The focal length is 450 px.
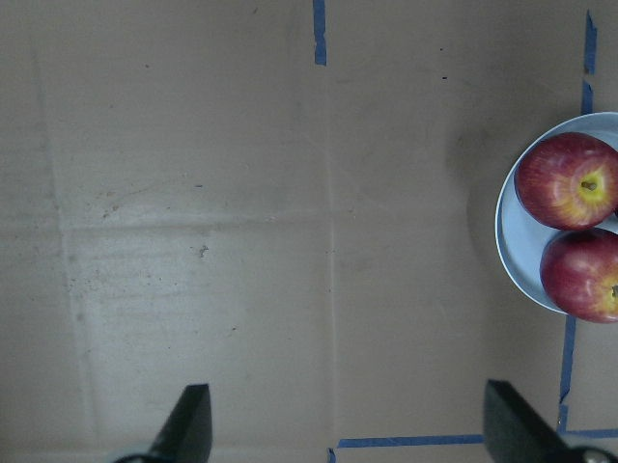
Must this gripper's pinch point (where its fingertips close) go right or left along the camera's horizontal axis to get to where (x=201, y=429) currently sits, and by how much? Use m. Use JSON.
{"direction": "left", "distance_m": 0.045}

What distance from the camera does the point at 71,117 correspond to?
397 millimetres

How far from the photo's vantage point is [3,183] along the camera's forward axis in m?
0.408

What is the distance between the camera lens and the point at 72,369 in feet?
1.447

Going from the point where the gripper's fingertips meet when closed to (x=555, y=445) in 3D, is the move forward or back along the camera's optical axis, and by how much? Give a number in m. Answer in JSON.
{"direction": "back", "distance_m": 0.050}

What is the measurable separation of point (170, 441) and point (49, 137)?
1.233ft

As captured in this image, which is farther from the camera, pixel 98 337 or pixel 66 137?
pixel 98 337

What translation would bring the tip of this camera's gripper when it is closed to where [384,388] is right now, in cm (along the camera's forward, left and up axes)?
(28.6, -6.2, -9.7)

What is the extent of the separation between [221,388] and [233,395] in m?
0.014

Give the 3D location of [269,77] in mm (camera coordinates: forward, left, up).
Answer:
(391, 35, 136)

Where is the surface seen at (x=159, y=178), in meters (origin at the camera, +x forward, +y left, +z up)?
(0.407, 0.137, 0.049)

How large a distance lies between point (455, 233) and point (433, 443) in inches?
8.63

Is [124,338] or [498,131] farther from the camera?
[124,338]

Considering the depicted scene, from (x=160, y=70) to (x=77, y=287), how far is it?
21.7 centimetres

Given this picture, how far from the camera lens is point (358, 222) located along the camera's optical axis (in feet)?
1.362

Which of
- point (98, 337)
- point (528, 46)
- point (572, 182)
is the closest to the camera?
point (572, 182)

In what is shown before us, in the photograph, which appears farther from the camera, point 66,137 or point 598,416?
point 598,416

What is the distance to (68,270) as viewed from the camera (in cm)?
42.3

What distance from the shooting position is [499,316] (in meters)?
0.432

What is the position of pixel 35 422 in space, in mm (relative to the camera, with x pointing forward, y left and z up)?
(451, 278, -192)

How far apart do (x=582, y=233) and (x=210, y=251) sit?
1.071 ft

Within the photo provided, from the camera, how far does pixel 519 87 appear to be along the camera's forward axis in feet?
1.286

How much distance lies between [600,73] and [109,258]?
47.2 cm

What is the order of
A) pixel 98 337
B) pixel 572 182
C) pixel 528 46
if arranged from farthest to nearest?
1. pixel 98 337
2. pixel 528 46
3. pixel 572 182

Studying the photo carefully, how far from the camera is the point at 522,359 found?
1.447 feet

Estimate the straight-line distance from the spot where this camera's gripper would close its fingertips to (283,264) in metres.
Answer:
0.266

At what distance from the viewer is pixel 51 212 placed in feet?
1.355
